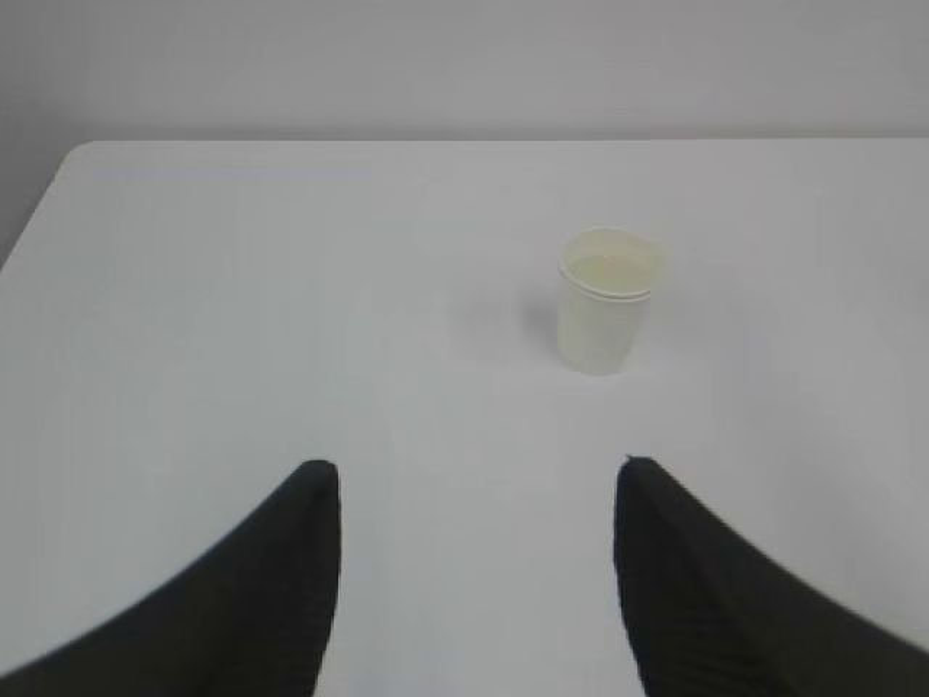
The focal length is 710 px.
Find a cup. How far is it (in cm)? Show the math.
Pixel: (606, 301)
Endpoints: (572, 367), (623, 231)
Apparent size = sqrt((623 - 572)**2 + (367 - 231)**2) = 145 px
True size ~ 10.1 cm
Depth = focal length * true size / apparent size = 710 * 10.1 / 145 = 49.5 cm
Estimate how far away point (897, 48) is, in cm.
69.5
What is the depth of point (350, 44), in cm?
66.1
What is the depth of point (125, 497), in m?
0.418
